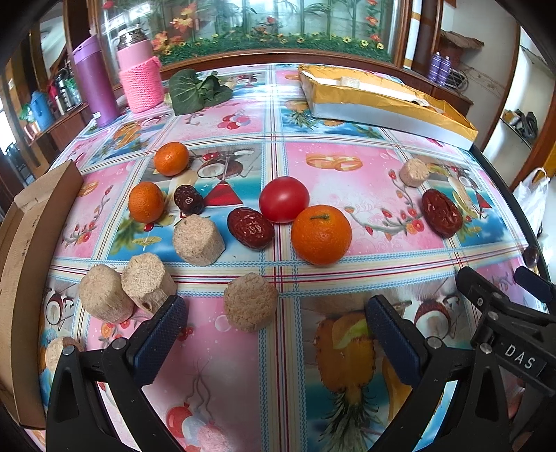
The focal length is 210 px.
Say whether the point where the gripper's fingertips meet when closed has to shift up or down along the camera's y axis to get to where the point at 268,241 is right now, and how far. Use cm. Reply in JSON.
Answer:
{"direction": "up", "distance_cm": 3.0}

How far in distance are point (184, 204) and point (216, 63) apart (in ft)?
3.803

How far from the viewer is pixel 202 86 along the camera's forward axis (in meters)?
0.260

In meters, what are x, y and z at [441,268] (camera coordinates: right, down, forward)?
(0.120, 0.026, 0.121)

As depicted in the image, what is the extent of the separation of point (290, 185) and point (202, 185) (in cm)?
8.1

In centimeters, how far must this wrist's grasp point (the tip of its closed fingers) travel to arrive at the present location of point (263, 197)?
5.8

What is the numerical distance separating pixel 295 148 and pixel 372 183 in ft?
0.260

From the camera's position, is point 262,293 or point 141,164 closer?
point 262,293

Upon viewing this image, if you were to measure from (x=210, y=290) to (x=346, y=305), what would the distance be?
3.10 inches

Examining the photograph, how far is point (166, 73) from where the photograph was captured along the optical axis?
823 millimetres

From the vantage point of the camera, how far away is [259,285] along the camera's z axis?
0.338ft

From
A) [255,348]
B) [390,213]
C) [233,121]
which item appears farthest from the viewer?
[233,121]

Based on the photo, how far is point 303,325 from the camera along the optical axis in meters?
0.106

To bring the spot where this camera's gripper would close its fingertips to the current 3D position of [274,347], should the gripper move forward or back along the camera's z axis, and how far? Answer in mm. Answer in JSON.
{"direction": "back", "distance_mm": 31}

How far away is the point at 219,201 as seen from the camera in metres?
0.157

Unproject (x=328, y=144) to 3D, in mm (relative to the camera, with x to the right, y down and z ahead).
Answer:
(53, -92, 200)

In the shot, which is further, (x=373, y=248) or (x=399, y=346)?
(x=373, y=248)

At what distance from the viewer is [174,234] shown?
0.117 metres

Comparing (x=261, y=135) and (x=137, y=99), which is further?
(x=137, y=99)

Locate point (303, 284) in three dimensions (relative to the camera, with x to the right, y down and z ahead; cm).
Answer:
(1.5, 2.9, 12.0)

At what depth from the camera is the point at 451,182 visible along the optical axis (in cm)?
17.8

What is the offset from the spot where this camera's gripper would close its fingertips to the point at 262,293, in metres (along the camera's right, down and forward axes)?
(-0.007, -0.006, -0.030)

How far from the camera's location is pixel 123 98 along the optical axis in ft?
1.292

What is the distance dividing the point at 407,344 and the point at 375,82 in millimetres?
451

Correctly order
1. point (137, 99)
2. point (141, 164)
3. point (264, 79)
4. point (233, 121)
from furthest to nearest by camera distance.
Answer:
point (264, 79), point (137, 99), point (233, 121), point (141, 164)

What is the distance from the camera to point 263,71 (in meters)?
0.357

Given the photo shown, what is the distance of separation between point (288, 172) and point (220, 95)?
0.223 meters
